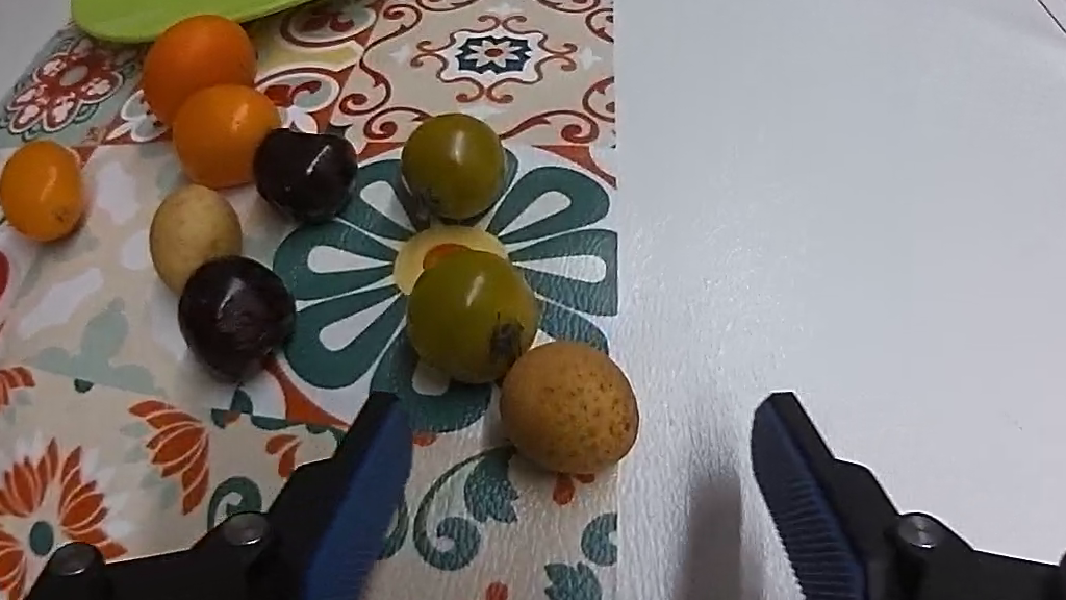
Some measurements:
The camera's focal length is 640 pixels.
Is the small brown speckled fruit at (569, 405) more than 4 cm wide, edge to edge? no
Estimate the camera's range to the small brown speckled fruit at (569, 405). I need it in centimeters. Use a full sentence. The depth of the small brown speckled fruit at (569, 405) is 11.5 cm.
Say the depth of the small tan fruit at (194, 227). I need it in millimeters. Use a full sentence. From the lens, the small tan fruit at (194, 227) is about 137 mm away.
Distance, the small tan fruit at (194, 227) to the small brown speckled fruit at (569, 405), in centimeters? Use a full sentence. The distance separating the small tan fruit at (194, 227) and the small brown speckled fruit at (569, 405) is roughly 10.1 cm.
